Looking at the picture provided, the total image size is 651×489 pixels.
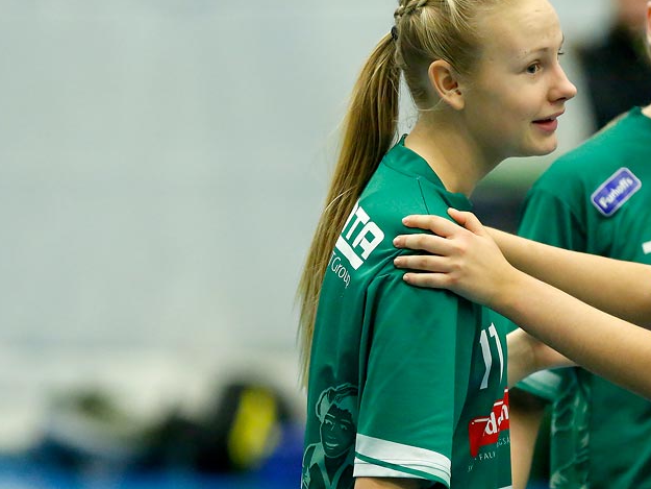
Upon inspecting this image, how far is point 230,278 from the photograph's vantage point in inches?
916

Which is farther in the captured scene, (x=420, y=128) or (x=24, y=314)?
(x=24, y=314)

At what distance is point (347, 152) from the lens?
5465 mm

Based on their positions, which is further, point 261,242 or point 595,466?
point 261,242

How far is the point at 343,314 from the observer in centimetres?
488

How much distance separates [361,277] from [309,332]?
2.15 feet

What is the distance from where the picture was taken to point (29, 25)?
2364 centimetres

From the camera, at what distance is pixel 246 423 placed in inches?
840

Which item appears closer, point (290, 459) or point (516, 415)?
point (516, 415)

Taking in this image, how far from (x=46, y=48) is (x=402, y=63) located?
1842cm

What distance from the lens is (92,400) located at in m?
22.4

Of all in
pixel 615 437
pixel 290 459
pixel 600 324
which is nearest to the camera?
pixel 600 324

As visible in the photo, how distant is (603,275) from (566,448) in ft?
3.13

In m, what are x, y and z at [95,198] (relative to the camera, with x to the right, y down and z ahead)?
(-1.52, -0.30, 23.52)

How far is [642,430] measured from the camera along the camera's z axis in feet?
21.9

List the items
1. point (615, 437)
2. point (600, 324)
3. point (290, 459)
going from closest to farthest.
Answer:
point (600, 324)
point (615, 437)
point (290, 459)

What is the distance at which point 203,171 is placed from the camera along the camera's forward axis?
23.2 meters

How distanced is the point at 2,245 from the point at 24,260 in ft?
0.63

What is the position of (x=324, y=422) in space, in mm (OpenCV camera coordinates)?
(-1, 249, 4969)

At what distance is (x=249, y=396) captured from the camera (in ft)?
70.2

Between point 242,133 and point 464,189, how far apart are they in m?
17.8

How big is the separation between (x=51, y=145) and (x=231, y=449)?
3.29 meters

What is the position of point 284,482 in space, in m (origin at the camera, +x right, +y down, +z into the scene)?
(-0.24, 1.39, 20.79)
